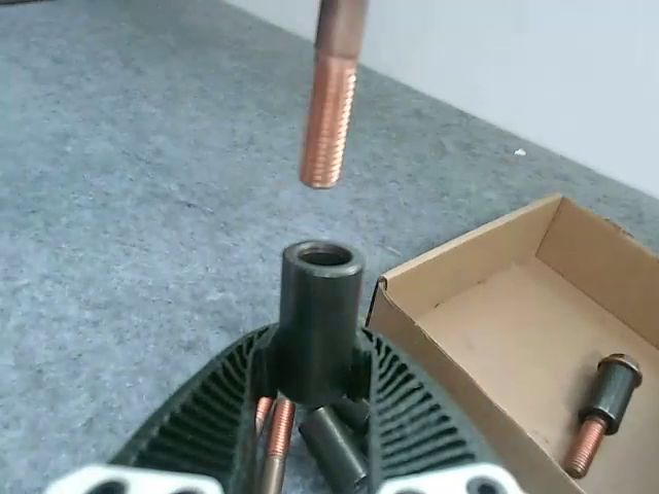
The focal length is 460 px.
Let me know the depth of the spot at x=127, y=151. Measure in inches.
Roughly 14 inches from the viewpoint.
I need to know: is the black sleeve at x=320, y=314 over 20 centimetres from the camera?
No.
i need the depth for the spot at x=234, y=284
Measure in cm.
Roughly 27 centimetres.
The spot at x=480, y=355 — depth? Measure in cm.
26 centimetres or so.
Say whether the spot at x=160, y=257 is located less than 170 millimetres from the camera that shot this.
No.
